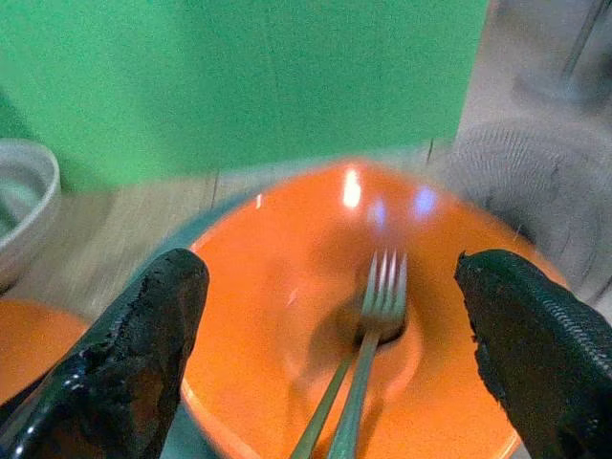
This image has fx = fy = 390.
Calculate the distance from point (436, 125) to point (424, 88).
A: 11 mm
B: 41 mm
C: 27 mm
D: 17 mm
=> B
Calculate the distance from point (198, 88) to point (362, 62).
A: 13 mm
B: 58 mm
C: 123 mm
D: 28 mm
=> C
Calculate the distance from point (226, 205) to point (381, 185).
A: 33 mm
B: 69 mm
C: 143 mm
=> C
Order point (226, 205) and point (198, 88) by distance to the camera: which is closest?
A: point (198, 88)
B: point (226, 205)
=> A
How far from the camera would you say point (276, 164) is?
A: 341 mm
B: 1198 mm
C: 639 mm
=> A
